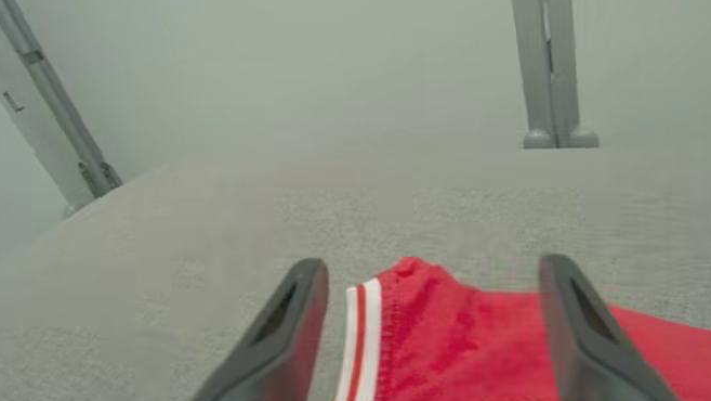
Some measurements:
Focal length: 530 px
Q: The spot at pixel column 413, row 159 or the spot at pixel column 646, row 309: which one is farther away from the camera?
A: spot at pixel column 413, row 159
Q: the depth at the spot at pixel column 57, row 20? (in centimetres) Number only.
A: 113.1
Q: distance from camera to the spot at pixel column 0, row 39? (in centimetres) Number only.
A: 112.7
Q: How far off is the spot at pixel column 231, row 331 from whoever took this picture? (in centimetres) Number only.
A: 32.0
